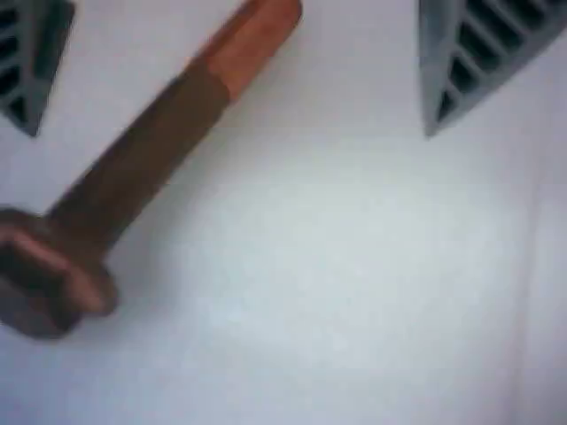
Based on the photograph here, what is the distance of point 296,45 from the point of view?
0.403ft

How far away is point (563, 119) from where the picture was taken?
0.127 metres

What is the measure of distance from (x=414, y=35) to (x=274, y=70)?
4.3 cm

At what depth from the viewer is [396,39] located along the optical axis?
12.0 cm

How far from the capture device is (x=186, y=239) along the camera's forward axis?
15.1cm

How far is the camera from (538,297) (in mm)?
155

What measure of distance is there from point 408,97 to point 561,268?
0.291 ft

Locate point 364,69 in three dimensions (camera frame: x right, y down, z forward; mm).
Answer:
(28, -42, 124)

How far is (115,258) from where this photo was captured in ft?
0.512

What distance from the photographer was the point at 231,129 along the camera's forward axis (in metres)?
0.134

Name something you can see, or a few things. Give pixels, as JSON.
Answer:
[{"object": "bolt", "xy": [133, 186]}]

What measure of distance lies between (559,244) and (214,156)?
127mm

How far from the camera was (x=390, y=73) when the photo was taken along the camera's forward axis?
124mm

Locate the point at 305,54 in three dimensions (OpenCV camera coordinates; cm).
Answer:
(1.0, -4.7, 12.3)
